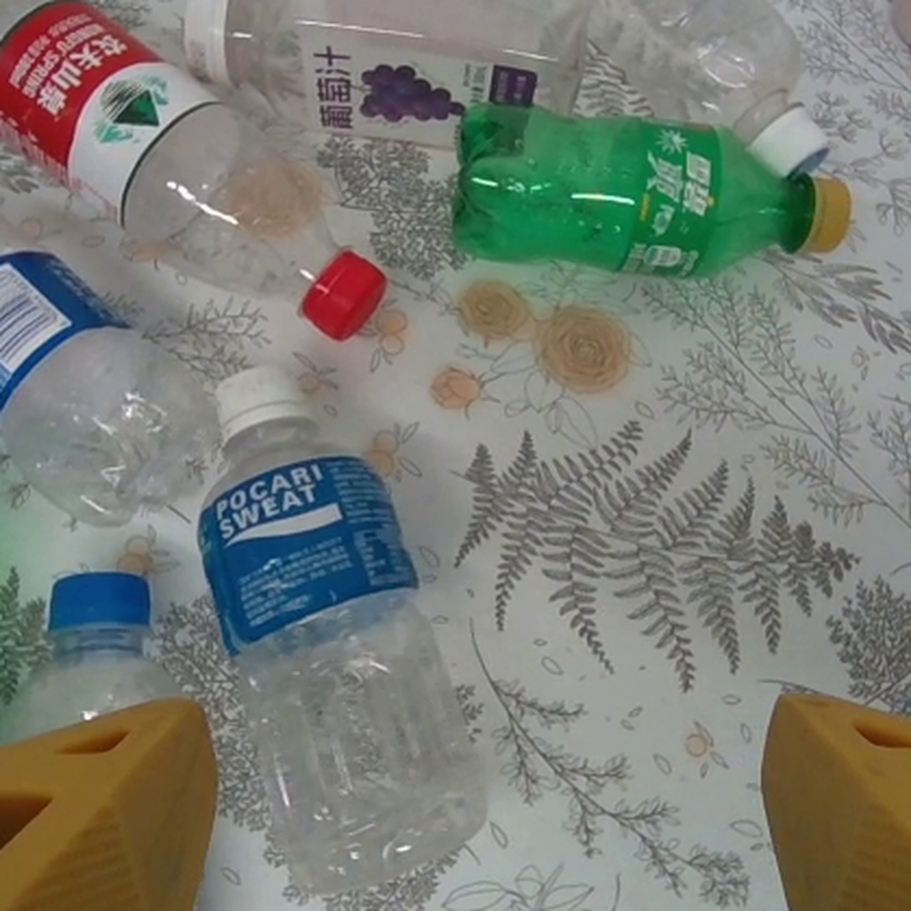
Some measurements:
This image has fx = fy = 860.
**Question:** Gripper's trailing side when heading for the Pocari Sweat bottle at (320,629), camera view: left or right?
A: left
B: right
**Answer:** B: right

**Question:** Would the blue-labelled bottle at (48,368) be on the left or right hand side of a person facing the camera head-on?
A: right
B: left
**Answer:** A: right

**Question:** If the image were flipped so that left becomes right, which side of the green bottle at (625,194) would the blue-labelled bottle at (48,368) be on, right or left?
A: right
B: left
**Answer:** A: right

**Question:** If you edit the photo so the green bottle at (625,194) and the Pocari Sweat bottle at (320,629) trade places, would the green bottle at (625,194) then be on the right or left of the Pocari Sweat bottle at (320,629)?
A: left
B: right
**Answer:** A: left

**Question:** Reading the objects left to right like words in a sentence, does the red-labelled bottle at (114,118) come after or before the grape-labelled bottle at (418,75)?
A: before
B: after
**Answer:** A: before

**Question:** If this photo were flipped top-to-bottom, would the red-labelled bottle at (114,118) appear to the left or right of the grape-labelled bottle at (418,75)?
A: left
B: right
**Answer:** A: left

